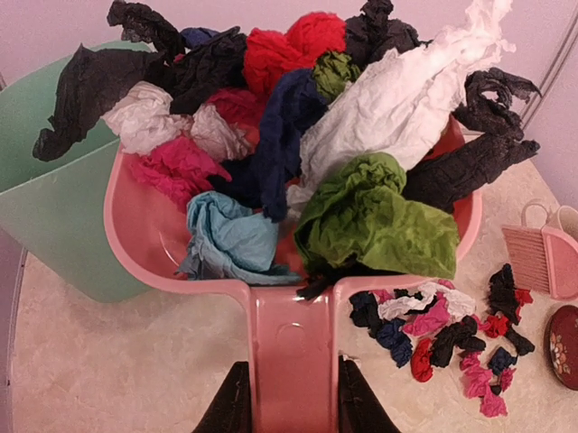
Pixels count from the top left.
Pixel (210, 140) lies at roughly 108 millimetres from the camera.
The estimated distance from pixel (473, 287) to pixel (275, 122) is 479 millimetres.
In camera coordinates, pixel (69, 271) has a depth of 282 millimetres.
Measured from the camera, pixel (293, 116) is 93 millimetres away.
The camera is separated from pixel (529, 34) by 482 millimetres.
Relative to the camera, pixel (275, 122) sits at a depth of 90 millimetres.
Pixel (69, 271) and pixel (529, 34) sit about 916 millimetres from each other.
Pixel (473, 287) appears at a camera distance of 440 millimetres.
